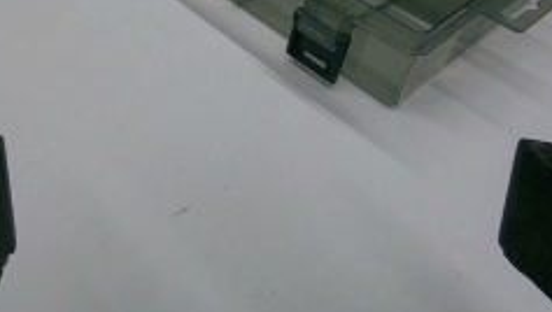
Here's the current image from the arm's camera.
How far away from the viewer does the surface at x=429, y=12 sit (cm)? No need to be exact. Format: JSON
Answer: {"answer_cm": 25}
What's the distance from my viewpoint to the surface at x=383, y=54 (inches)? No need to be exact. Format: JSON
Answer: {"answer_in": 8}
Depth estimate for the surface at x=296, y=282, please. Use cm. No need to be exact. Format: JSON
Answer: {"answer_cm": 17}
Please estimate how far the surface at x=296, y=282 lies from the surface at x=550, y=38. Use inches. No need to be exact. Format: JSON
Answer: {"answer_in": 7}
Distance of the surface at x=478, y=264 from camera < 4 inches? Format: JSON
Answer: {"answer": false}
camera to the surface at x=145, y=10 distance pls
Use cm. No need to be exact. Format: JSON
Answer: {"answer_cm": 24}
